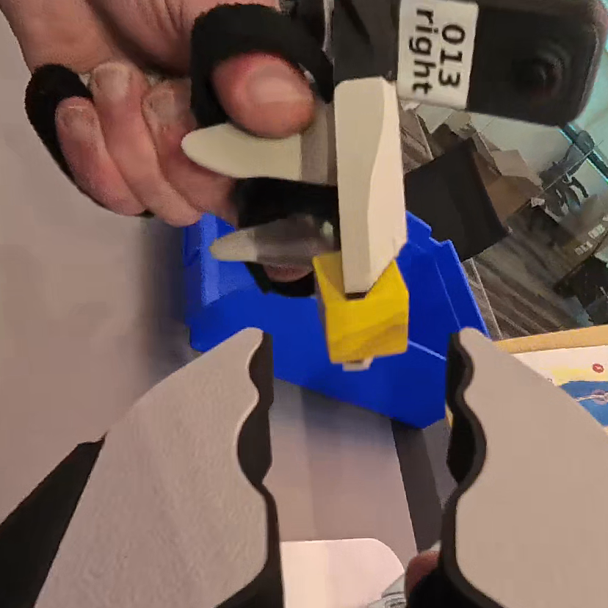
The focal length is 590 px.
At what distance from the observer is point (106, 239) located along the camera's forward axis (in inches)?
18.76

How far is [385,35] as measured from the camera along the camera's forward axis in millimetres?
163

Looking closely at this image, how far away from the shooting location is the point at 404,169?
4458 millimetres

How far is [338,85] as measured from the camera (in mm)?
156

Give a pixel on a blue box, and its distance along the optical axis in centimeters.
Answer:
(288, 338), 44.9 centimeters

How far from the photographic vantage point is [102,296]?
0.438m
